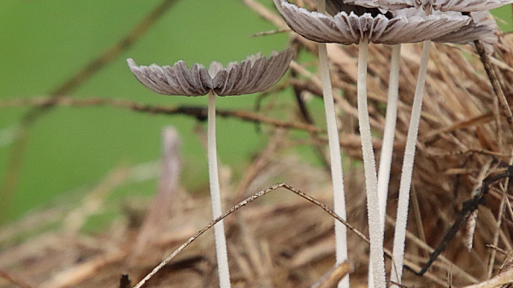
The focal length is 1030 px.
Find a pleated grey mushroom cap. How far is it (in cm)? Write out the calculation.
Position in the image: (368, 24)
Opposite edges: (281, 15), (468, 24)
Apparent span = sqrt((468 - 281)**2 + (24 - 15)**2) = 187 px
Physical span ~ 3.2 cm
Depth = focal length * physical span / apparent span = 1030 * 3.2 / 187 = 17.6 cm
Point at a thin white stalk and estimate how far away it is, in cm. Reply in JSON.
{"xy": [335, 187], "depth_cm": 20.1}
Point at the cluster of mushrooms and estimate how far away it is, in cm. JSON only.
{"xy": [339, 21], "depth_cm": 17.5}
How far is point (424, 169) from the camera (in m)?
0.245
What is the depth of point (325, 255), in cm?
26.7
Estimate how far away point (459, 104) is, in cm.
24.1
